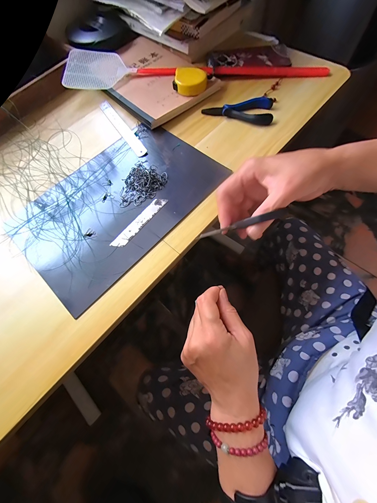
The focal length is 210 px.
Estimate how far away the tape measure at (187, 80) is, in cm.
38.7
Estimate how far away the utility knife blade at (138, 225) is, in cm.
30.2
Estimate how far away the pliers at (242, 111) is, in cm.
37.3
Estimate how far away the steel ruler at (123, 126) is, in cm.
38.5
